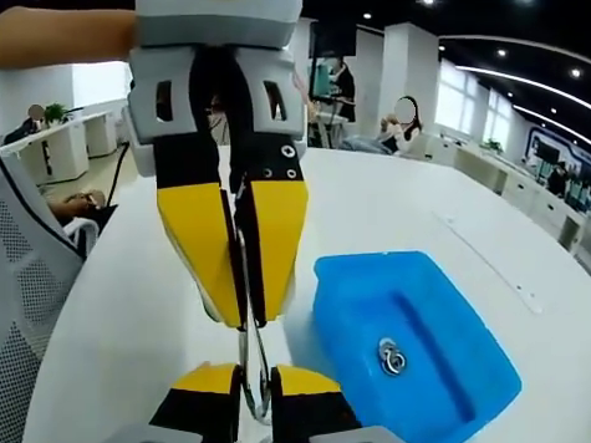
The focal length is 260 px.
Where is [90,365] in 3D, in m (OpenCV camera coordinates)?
(-0.152, 0.106, 0.130)

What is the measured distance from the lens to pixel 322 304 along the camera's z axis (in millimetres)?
199

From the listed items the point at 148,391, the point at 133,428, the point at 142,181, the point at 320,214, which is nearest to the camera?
the point at 133,428

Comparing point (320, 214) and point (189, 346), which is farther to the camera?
point (320, 214)

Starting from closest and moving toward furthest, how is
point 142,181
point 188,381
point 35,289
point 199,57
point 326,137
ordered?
1. point 188,381
2. point 199,57
3. point 35,289
4. point 142,181
5. point 326,137

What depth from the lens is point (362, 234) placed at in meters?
0.368

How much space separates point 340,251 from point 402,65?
431.1 centimetres

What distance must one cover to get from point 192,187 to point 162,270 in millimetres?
204

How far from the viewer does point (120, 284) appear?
0.213m

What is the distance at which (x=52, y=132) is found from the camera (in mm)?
1867

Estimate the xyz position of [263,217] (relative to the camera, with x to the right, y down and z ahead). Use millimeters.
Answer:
(-11, -1, 86)

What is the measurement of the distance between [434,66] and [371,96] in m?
1.363

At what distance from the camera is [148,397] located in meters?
0.126

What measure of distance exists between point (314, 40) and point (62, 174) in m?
3.189

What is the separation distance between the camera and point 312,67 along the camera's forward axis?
1763 millimetres

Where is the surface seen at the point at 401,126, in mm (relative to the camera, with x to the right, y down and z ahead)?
(952, -850, 2102)

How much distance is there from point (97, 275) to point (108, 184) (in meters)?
2.699

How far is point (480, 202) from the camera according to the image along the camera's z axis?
65.8cm

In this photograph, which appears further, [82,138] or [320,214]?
[82,138]

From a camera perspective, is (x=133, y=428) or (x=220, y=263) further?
(x=220, y=263)

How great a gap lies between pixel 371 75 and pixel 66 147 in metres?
4.844

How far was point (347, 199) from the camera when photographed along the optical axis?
1.560 feet

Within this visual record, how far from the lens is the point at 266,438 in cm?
12.0
